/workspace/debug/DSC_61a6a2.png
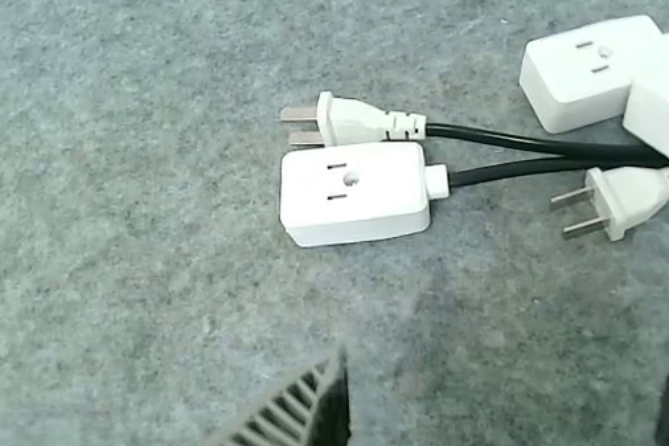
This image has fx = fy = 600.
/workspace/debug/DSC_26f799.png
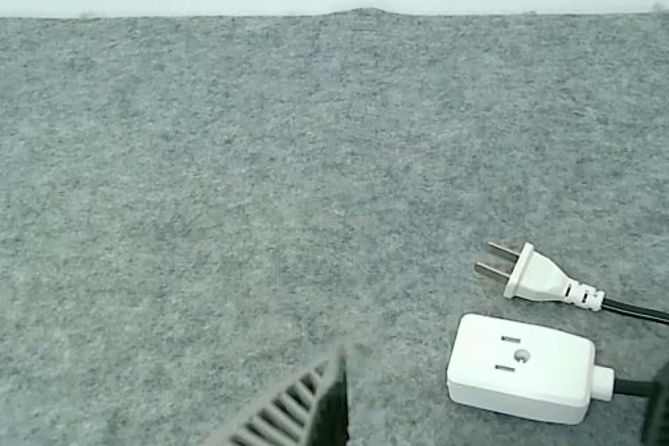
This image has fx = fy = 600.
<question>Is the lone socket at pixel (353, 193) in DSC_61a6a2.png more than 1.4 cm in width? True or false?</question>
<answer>true</answer>
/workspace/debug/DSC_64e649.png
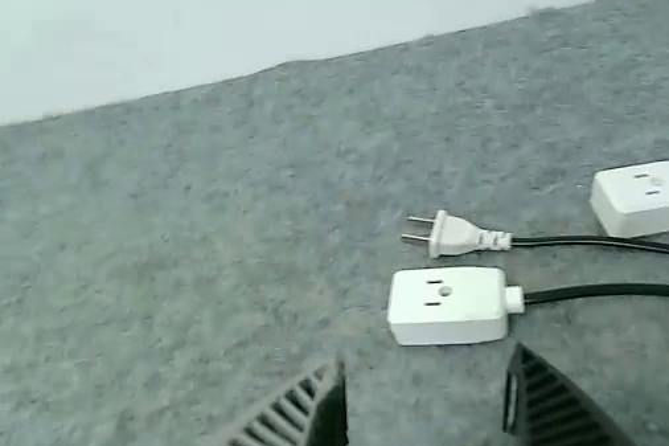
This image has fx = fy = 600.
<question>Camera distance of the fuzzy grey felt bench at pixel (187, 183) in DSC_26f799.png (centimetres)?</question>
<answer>30.8</answer>
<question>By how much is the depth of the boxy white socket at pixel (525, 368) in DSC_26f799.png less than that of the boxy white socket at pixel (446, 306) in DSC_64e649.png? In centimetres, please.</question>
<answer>4.1</answer>
